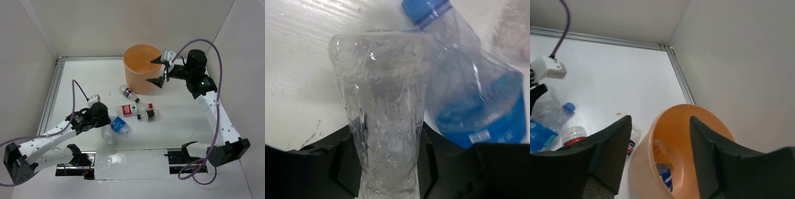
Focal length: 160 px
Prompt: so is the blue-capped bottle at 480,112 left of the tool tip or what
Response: no

